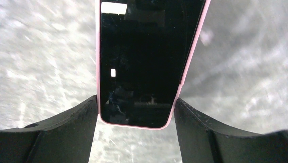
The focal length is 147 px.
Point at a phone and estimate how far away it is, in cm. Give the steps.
Position in the image: (142, 61)
Endpoints: (96, 65), (189, 65)
Size in pixels = 189 - 96 = 93 px
Actual size ≈ 7.6 cm
Depth = focal length · actual size / size in pixels = 147 · 7.6 / 93 = 12.0 cm
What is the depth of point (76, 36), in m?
0.129
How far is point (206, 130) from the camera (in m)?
0.072
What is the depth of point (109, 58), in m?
0.117
